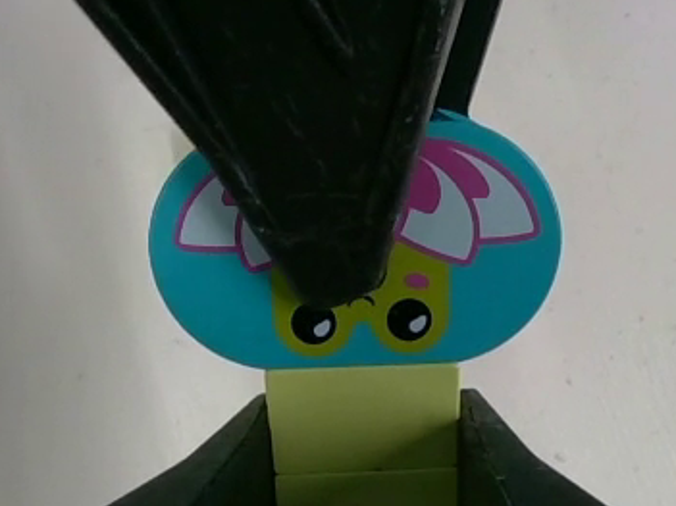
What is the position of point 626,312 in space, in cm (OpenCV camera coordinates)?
(14.0, 2.9, 35.9)

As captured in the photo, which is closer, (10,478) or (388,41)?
(388,41)

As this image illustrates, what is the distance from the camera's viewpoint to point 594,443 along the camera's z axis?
1.105ft

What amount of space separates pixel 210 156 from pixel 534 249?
0.170ft

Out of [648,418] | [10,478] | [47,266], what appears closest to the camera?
[10,478]

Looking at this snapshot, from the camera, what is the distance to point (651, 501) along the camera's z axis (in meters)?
0.337

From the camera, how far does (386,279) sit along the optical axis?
0.395 ft

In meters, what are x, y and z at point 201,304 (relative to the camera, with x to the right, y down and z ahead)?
(-0.021, 0.008, 0.121)

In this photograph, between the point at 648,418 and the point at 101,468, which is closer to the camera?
the point at 101,468

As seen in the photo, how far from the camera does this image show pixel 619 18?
40.3 cm

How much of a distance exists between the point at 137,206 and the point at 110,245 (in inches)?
0.75

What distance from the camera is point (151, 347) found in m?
0.301

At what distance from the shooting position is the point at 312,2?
8.7 cm

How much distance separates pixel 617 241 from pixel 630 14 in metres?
0.129

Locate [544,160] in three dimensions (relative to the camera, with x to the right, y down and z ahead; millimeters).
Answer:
(101, -45, 368)

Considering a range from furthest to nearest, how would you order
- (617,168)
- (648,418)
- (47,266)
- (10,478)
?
(617,168) > (648,418) > (47,266) > (10,478)

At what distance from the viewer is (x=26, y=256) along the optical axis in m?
0.298

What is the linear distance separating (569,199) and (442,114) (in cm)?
26.8

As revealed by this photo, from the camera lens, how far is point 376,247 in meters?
0.109

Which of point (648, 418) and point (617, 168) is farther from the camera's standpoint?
point (617, 168)

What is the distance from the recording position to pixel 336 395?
126 mm
